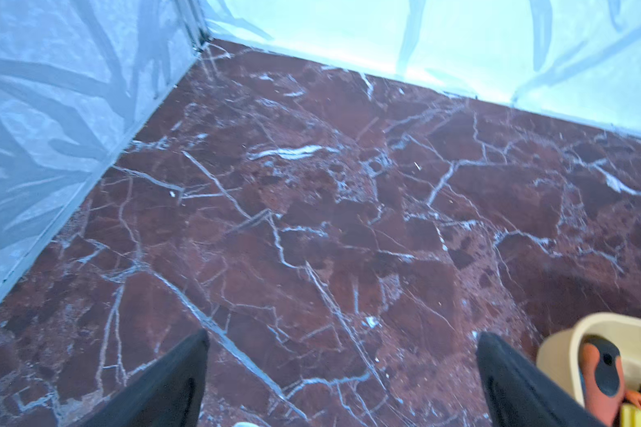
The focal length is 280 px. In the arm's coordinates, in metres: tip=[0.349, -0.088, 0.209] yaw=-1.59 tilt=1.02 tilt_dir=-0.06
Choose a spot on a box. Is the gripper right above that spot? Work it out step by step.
Box: at (559, 341)
Where the gripper would land: (326, 363)
Error right in the image ≈ 0.209 m
Error up in the image ≈ 0.014 m
Image right, in the arm's axes = (cos(yaw), sin(yaw)) = (cos(-1.59), sin(-1.59)) = (-0.019, -1.000)
Image up, in the arm's axes = (-sin(yaw), cos(yaw)) = (1.000, -0.019)
Move = error right * image right + error up * image up = 0.209 * (-0.019, -1.000) + 0.014 * (1.000, -0.019) = (0.010, -0.209) m
New position = tip + move = (0.349, -0.088) + (0.010, -0.209) = (0.359, -0.297) m
Length of the move = sqrt(0.010^2 + (-0.209)^2) = 0.209 m
Lined up (within 0.02 m)? 0.209 >= 0.02, so no
